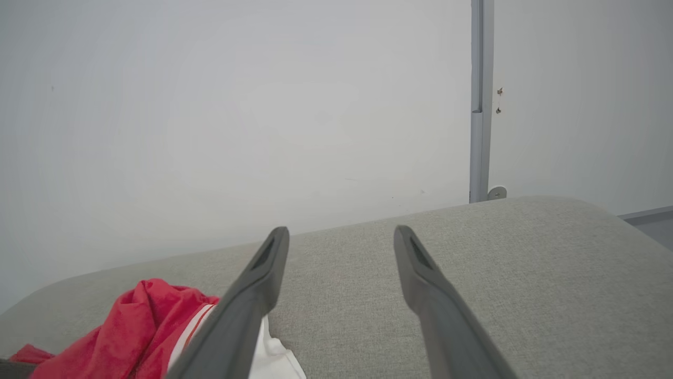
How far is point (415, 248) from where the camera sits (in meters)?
0.092

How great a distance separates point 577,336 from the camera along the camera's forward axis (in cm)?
20.4

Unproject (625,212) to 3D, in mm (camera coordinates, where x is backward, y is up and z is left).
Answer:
(-687, -69, -815)

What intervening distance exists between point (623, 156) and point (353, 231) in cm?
72.4

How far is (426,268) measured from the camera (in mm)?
82

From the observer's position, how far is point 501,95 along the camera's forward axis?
52.9cm

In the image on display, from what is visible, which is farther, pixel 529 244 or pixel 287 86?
pixel 287 86

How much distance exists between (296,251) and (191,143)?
31.8 cm

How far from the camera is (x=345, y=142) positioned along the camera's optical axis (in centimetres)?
52.4

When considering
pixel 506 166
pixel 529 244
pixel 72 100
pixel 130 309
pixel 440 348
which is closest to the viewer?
pixel 440 348

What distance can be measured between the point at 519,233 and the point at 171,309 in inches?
15.96

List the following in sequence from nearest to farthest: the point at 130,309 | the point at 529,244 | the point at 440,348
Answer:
1. the point at 440,348
2. the point at 130,309
3. the point at 529,244

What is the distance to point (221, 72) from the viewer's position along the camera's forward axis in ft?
1.514

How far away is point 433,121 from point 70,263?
95.2cm

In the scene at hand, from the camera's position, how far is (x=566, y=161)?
606mm

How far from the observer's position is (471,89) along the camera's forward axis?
519 mm

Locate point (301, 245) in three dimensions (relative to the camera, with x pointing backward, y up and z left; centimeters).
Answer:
(-40.7, -8.9, 5.2)

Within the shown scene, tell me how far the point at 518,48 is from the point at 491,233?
1.293 feet

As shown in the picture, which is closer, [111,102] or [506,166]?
[111,102]

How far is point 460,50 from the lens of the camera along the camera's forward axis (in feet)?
1.480

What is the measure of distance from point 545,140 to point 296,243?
59.9cm

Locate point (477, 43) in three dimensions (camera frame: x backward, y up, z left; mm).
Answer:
(-481, 273, -268)

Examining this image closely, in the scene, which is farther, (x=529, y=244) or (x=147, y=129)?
(x=147, y=129)
